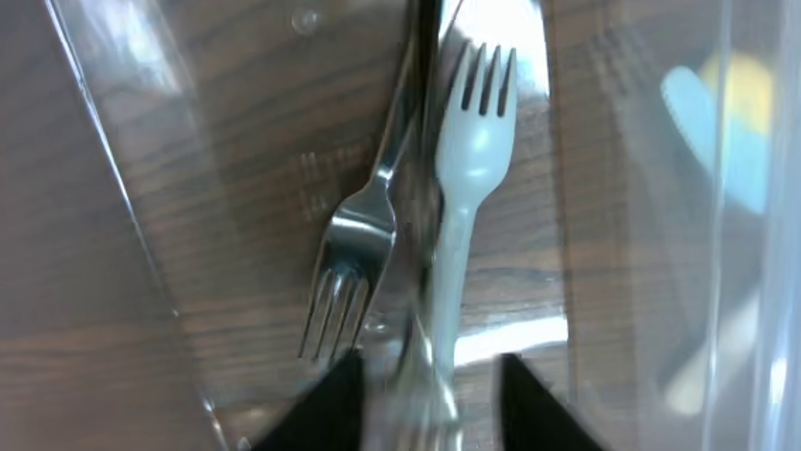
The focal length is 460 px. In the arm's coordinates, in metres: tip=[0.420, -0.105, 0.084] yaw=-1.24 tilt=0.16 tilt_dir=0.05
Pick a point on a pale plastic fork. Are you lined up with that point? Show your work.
Pale plastic fork: at (474, 150)
Spot straight below the gripper: (421, 234)
Gap right in the image ≈ 0.017 m
Gap up in the image ≈ 0.034 m
Image right, in the arm's axes = (cos(yaw), sin(yaw)) = (cos(-1.24), sin(-1.24)) = (0.325, -0.946)
Image up, in the arm's axes = (-sin(yaw), cos(yaw)) = (0.946, 0.325)
Move = gap right × image right + gap up × image up = 0.017 × (0.325, -0.946) + 0.034 × (0.946, 0.325) = (0.038, -0.005) m
New position = tip + move = (0.420, -0.105) + (0.038, -0.005) = (0.458, -0.110) m
Distance to move = √(0.038² + (-0.005)²) = 0.038 m
Lined up (within 0.02 m)? 0.038 ≥ 0.02, so no
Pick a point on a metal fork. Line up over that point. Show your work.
Metal fork: at (350, 255)
Spot straight below the gripper: (421, 234)
Gap right in the image ≈ -0.026 m
Gap up in the image ≈ -0.008 m
Image right, in the arm's axes = (cos(yaw), sin(yaw)) = (cos(-1.24), sin(-1.24)) = (0.325, -0.946)
Image up, in the arm's axes = (-sin(yaw), cos(yaw)) = (0.946, 0.325)
Move = gap right × image right + gap up × image up = -0.026 × (0.325, -0.946) + (-0.008) × (0.946, 0.325) = (-0.016, 0.022) m
New position = tip + move = (0.420, -0.105) + (-0.016, 0.022) = (0.404, -0.083) m
Distance to move = √((-0.016)² + 0.022²) = 0.027 m
Lined up to begin with (within 0.02 m)? 0.027 ≥ 0.02, so no
